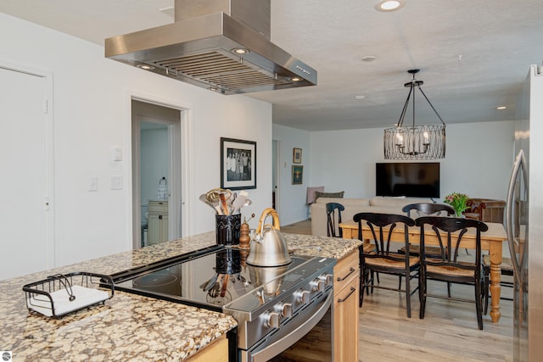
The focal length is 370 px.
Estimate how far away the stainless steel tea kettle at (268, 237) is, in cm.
166.5
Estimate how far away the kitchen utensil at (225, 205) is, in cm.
203.7
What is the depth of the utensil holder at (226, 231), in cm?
210.5
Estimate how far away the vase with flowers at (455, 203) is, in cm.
400.0
